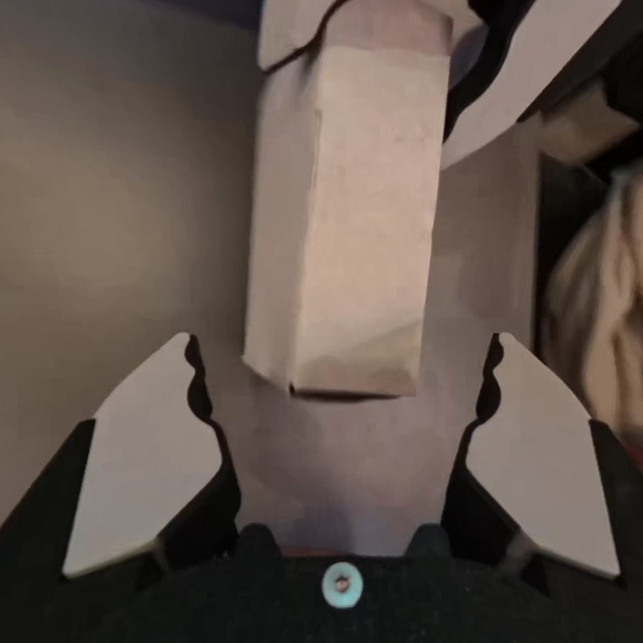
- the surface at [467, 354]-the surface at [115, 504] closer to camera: the surface at [115, 504]
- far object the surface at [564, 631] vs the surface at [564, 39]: the surface at [564, 39]
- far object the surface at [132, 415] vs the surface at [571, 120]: the surface at [571, 120]
